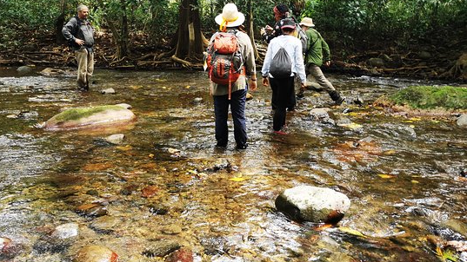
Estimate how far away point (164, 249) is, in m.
3.410
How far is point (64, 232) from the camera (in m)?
3.597
